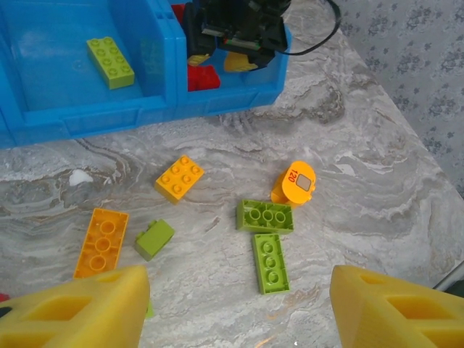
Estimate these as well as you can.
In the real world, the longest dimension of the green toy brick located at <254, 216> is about 2.6 in.
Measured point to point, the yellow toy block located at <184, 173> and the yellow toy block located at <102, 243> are 4.3 in apart.
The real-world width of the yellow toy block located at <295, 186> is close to 1.8 in.
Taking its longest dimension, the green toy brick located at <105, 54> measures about 2.7 in.
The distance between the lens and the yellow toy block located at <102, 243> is 10.0 in.
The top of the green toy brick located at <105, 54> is 1.0 in above the table.
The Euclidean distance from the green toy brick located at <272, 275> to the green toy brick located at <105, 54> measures 12.9 in.
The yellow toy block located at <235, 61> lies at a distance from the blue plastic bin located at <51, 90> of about 8.6 in.
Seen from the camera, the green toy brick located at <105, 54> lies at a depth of 13.6 in.
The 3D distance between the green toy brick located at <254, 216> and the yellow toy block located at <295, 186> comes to 2.5 in.
